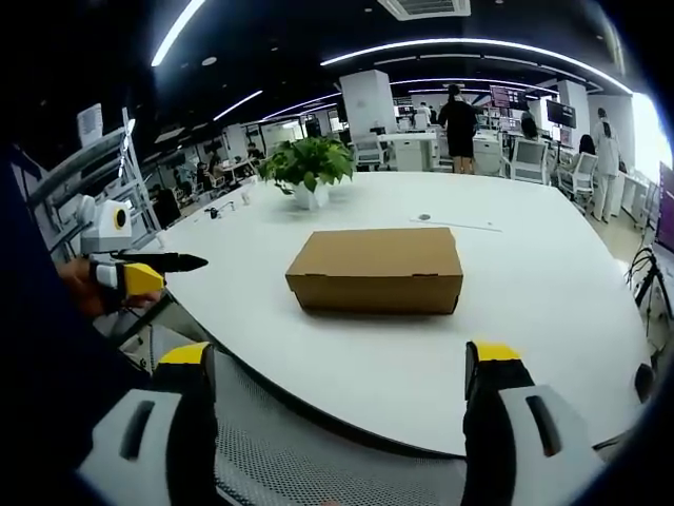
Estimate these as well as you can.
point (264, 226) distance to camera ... 0.87 metres
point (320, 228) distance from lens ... 0.74 metres
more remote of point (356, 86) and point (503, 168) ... Point (356, 86)
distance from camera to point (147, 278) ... 0.15 metres
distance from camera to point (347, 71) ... 4.36 metres
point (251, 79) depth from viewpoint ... 3.66 metres
